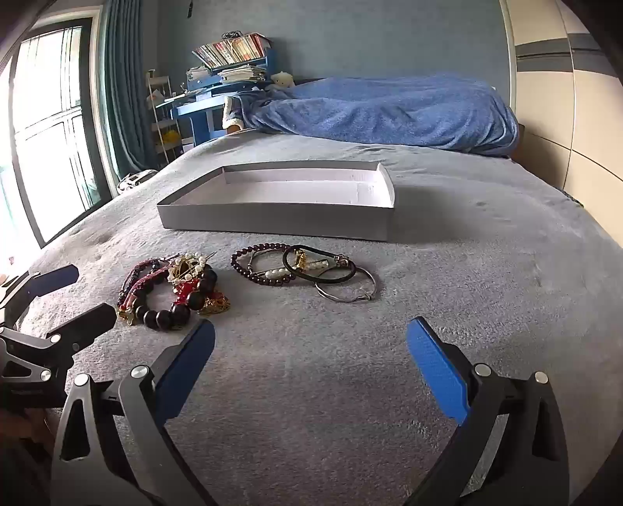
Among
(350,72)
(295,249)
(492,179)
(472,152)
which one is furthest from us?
(350,72)

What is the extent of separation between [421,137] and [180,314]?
0.998 metres

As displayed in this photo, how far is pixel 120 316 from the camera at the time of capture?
0.509ft

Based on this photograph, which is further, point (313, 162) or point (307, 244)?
point (313, 162)

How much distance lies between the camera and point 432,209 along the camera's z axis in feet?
0.989

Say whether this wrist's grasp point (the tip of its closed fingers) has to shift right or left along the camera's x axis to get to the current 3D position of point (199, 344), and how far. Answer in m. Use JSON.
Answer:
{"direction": "left", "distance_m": 0.049}

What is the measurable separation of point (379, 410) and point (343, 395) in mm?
21

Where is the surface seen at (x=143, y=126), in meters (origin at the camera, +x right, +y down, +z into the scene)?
(-1.455, -1.131, 1.505)

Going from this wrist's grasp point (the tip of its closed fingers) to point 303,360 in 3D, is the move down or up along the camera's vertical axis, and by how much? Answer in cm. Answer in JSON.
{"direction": "down", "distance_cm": 2.5}

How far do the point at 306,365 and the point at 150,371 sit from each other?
87 millimetres

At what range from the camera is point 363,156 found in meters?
0.569

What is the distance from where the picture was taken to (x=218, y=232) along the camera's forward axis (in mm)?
271

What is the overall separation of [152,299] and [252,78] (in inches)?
56.63

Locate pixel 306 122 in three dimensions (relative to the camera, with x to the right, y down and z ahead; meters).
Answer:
(-0.010, -0.598, 0.963)

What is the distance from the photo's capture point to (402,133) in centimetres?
83.4

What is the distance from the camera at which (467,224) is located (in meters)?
0.263

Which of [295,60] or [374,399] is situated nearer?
[374,399]

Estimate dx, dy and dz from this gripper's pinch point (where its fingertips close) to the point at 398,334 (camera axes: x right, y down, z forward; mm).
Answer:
(57, 14, 12)

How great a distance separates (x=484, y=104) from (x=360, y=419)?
114.0 centimetres

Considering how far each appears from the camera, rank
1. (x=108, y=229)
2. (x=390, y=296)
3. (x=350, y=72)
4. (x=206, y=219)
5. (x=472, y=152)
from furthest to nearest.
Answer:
(x=350, y=72) > (x=472, y=152) > (x=108, y=229) > (x=206, y=219) > (x=390, y=296)

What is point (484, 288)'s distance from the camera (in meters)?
0.166

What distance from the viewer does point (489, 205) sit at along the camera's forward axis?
0.313 metres

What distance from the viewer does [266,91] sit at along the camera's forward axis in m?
1.197

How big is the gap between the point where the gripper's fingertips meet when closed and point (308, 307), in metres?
0.040

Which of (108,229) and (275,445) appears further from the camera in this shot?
(108,229)

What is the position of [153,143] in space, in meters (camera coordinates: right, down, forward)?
(-1.419, -1.031, 1.687)

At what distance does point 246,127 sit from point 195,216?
3.152 ft
